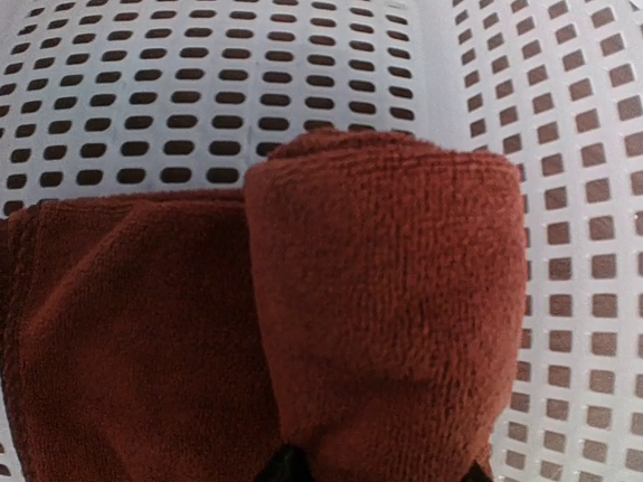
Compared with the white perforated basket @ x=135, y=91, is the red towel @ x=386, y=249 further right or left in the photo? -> Right
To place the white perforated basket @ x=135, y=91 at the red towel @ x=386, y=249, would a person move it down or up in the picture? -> Down
